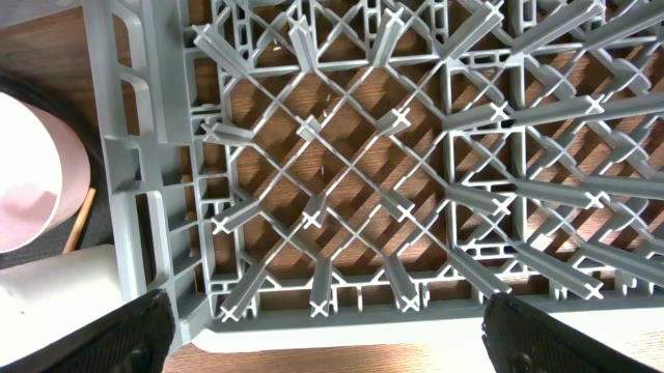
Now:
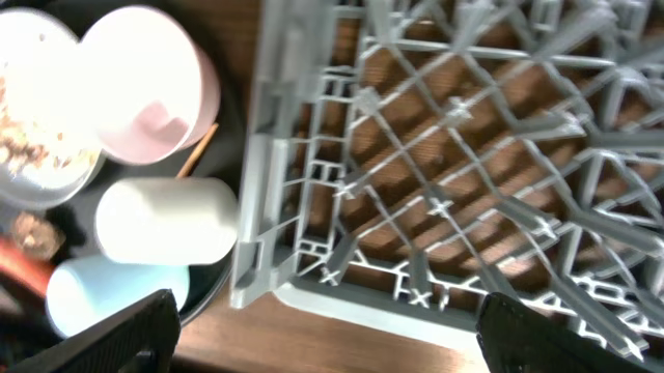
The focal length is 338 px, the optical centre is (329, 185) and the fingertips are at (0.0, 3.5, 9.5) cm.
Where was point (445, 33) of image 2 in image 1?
[294, 55]
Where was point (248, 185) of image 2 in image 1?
[119, 245]
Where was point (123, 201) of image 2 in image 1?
out of view
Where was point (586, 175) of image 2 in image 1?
[445, 155]
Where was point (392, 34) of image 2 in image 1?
[245, 66]
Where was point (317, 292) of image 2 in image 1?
[240, 329]
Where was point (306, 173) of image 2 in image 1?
[199, 215]
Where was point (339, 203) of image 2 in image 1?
[239, 236]
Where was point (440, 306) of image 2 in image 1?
[358, 307]
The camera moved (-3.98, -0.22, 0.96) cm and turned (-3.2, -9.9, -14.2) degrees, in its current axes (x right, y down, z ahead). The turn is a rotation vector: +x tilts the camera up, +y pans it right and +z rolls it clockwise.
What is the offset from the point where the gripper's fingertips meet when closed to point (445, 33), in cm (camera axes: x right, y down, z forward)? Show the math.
Same point in image 1: (294, 55)
Lens distortion: small
With the camera's turn undone = (294, 55) rotated by (3.2, 9.9, 14.2) degrees = (388, 35)
Shift in x = 388 - 445 = -57 px
Pixels from centre = 388 - 329 = 59 px
Depth = (focal length * move right - pixels from centre * move ahead) / shift = (338 * (-3.98) - 59 * 0.96) / (-57) = (-1345.24 - 56.64) / (-57) = -1401.88 / (-57) = 24.6 cm
Right of the camera ≈ 8.6 cm
Down from the camera ≈ -11.2 cm
From the fingertips = (right, down, depth) - fingertips = (8.6, -11.2, 24.6) - (0.0, 3.5, 9.5) = (8.6, -14.7, 15.1) cm
Would the fingertips close on that exact spot? no
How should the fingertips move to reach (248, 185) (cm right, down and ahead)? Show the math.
Same point in image 1: (119, 245)
Lens distortion: small
With the camera's turn undone = (119, 245) rotated by (3.2, 9.9, 14.2) degrees = (188, 180)
Shift in x = 188 - 248 = -60 px
Pixels from centre = 188 - 329 = -141 px
Depth = (focal length * move right - pixels from centre * move ahead) / shift = (338 * (-3.98) - (-141) * 0.96) / (-60) = (-1345.24 - (-135.36)) / (-60) = -1209.88 / (-60) = 20.2 cm
Right of the camera = (x - centre x) * depth / focal length = (248 - 329) * 20.2 / 338 = -4.8 cm
Down from the camera = (y - centre y) * depth / focal length = (185 - 185) * 20.2 / 338 = 0.0 cm
From the fingertips = (right, down, depth) - fingertips = (-4.8, 0.0, 20.2) - (0.0, 3.5, 9.5) = (-4.8, -3.5, 10.7) cm
Would the fingertips close on that exact spot? no
